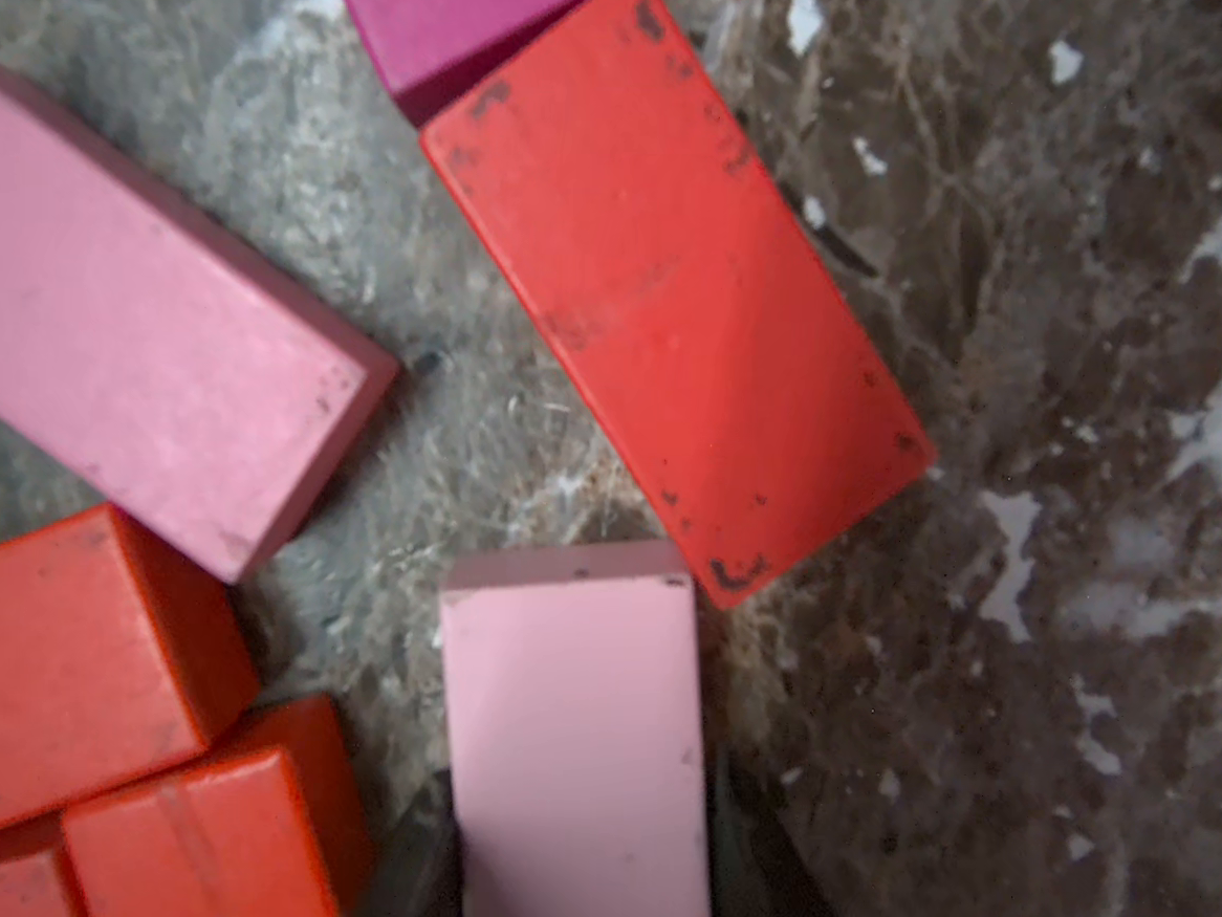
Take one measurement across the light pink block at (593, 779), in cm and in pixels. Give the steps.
Physical size ≈ 2.9 cm
Opposite edges: (453, 787), (705, 773)
Size in pixels = √((705 - 453)² + (787 - 773)²) = 252 px
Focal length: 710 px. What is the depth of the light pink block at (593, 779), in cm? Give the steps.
Depth = focal length × physical size / size in pixels = 710 × 2.9 / 252 = 8.2 cm
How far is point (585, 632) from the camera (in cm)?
7.9
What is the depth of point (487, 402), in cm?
9.4
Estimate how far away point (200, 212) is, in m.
0.091
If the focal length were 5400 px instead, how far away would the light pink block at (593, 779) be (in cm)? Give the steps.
Depth = focal length × physical size / size in pixels = 5400 × 2.9 / 252 = 62.1 cm
